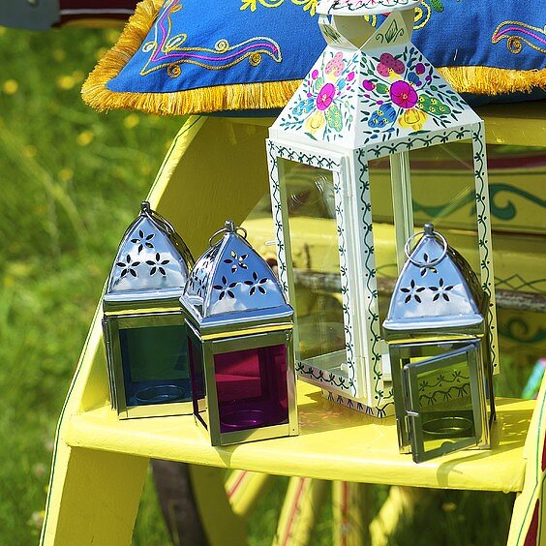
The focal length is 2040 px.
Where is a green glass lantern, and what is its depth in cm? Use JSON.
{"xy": [439, 351], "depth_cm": 149.0}
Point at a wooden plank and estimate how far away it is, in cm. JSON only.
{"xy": [320, 447], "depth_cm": 151.3}
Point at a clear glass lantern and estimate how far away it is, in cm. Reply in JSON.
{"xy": [367, 186], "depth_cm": 153.7}
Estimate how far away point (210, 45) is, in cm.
171.1
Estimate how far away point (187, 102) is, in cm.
170.8
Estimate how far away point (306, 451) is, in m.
1.507
